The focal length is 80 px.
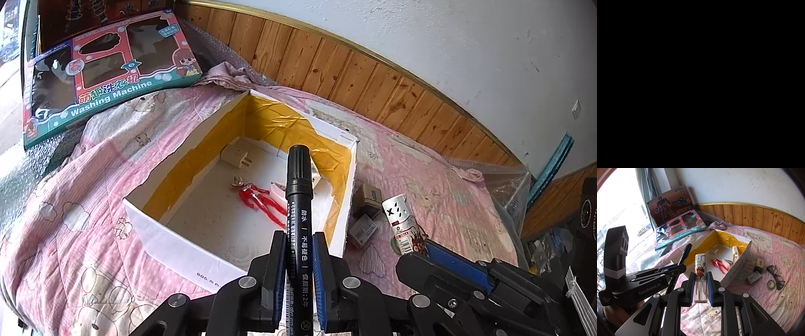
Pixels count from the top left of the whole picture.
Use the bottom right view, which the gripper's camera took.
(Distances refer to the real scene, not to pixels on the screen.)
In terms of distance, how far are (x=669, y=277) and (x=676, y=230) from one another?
0.620 m

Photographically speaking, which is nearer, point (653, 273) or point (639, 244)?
point (653, 273)

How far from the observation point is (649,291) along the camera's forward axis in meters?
0.073

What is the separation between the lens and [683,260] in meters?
0.175

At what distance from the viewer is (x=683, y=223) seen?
2.300ft

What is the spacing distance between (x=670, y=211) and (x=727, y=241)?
0.658 meters

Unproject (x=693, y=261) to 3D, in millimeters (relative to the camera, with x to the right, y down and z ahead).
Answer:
(-37, 41, 431)

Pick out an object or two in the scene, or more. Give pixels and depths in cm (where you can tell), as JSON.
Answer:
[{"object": "pink cartoon-print quilt", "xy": [779, 250]}, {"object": "open white cardboard box", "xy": [737, 271], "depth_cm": 30.2}, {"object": "tape roll", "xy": [770, 284]}]

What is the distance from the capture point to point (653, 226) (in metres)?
0.879

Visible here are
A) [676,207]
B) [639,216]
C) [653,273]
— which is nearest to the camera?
[653,273]

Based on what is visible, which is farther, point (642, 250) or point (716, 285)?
point (642, 250)

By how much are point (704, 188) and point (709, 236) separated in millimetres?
541

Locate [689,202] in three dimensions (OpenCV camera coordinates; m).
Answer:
(-0.108, -0.541, 0.712)

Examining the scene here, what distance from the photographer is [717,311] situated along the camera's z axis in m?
0.238

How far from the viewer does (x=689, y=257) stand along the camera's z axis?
407mm

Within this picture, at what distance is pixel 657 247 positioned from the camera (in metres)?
0.607

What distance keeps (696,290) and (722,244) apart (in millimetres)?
422

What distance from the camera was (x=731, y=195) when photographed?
1.599 ft
